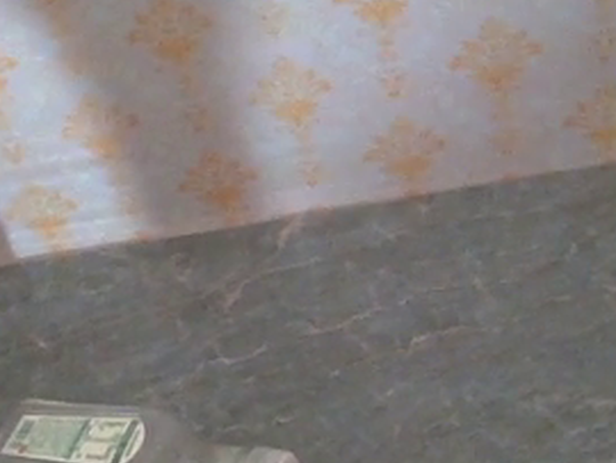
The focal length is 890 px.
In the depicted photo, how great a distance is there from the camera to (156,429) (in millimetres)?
450

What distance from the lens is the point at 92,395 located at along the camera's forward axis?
0.565 m

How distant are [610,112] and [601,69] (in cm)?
3.6

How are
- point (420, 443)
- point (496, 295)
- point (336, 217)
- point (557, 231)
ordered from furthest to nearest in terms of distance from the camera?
point (336, 217)
point (557, 231)
point (496, 295)
point (420, 443)

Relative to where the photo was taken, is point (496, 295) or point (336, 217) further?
point (336, 217)

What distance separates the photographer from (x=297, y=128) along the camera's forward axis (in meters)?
0.643

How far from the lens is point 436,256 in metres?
0.602

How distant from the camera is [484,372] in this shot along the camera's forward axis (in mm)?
512

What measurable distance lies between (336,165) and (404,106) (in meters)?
0.068

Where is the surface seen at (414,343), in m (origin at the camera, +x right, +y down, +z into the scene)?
(0.064, 0.067, 0.543)

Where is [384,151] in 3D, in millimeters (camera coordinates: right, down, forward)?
(55, -58, 651)

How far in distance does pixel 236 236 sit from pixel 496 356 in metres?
0.233

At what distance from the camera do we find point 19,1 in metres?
0.591

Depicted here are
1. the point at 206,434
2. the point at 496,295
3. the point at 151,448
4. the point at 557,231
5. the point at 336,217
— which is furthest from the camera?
the point at 336,217

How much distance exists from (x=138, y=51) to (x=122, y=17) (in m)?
0.026

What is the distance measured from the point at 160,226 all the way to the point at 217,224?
46 mm

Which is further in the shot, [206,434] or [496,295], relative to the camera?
[496,295]

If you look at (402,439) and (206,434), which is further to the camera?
(206,434)

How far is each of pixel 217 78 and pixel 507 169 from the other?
221 mm

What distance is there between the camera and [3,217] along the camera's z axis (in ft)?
2.282

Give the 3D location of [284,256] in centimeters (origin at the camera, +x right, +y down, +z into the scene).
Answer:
(-1.7, 1.8, 63.8)

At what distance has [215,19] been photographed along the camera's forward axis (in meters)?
0.596

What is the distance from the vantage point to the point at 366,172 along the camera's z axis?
2.171ft
